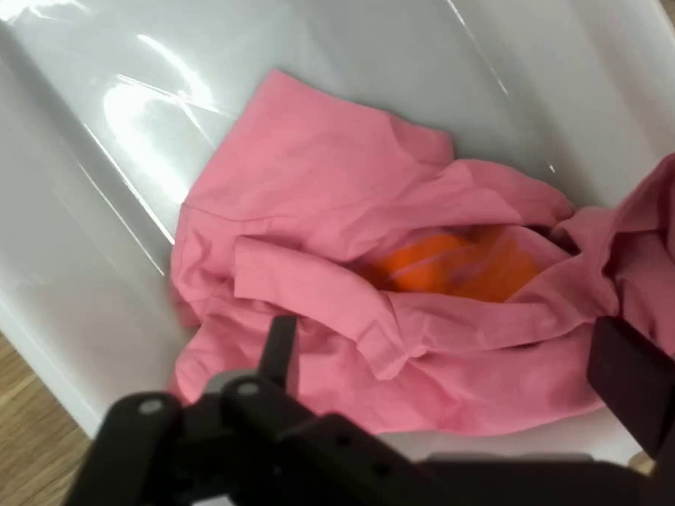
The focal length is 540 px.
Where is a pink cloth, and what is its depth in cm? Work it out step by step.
Pixel: (330, 179)
Edge pixels: (449, 431), (502, 165)
Size in the image = √((502 - 449)² + (431 - 165)²) = 271 px
Physical size ≈ 12.5 cm
Depth = focal length × physical size / size in the image = 540 × 12.5 / 271 = 24.9 cm
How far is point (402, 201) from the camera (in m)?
0.266
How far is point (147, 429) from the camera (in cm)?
10.0
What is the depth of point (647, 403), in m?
0.131
